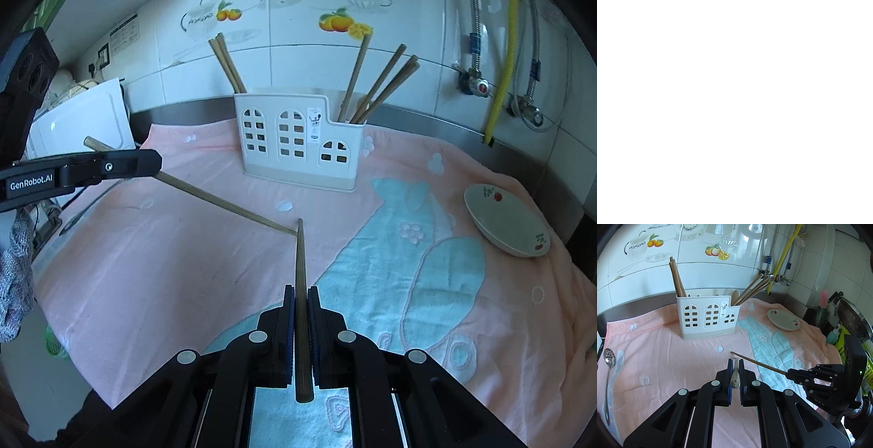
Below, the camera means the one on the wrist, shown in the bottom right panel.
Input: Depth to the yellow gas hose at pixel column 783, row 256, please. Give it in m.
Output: The camera is 0.369 m from the yellow gas hose at pixel column 783, row 256.
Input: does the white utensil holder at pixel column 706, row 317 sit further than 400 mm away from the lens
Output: No
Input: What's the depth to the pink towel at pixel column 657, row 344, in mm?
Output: Looks like 266 mm.
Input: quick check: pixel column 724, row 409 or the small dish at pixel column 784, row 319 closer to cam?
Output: Pixel column 724, row 409 is closer to the camera.
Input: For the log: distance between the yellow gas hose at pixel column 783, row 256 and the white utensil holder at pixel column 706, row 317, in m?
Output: Approximately 0.463 m.
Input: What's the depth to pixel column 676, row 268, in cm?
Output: It's roughly 16.4 cm from the lens.
